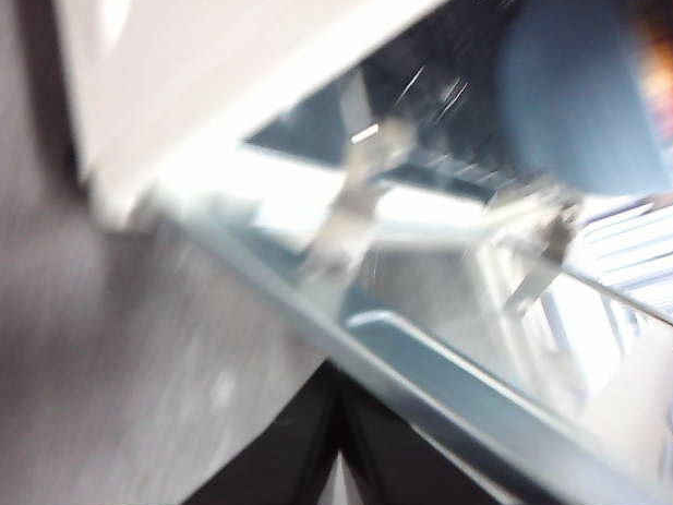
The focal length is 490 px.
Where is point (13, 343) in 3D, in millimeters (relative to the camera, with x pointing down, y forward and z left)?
(27, 151, 97)

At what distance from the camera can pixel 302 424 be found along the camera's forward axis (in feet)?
0.289

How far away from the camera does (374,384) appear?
99mm

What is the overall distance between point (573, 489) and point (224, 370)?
15.1 cm

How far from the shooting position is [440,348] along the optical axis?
0.376ft

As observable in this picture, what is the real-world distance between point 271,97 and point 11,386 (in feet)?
0.377

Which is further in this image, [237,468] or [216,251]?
[216,251]

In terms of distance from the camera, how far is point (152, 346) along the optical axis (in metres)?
0.186

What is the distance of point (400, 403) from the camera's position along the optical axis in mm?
96

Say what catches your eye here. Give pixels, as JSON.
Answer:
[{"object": "apple", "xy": [661, 87]}, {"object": "blue bowl", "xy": [576, 87]}]

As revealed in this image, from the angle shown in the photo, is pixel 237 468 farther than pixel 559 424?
No

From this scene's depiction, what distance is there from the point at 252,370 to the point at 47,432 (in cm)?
8.5

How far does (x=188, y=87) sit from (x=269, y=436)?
0.082 metres

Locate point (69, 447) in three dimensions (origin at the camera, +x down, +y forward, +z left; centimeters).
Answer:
(6.0, 15.4, 8.2)

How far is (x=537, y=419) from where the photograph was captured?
10.0 centimetres

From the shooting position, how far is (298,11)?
0.100 m

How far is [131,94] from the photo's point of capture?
0.427 ft

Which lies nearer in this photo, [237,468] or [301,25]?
[237,468]
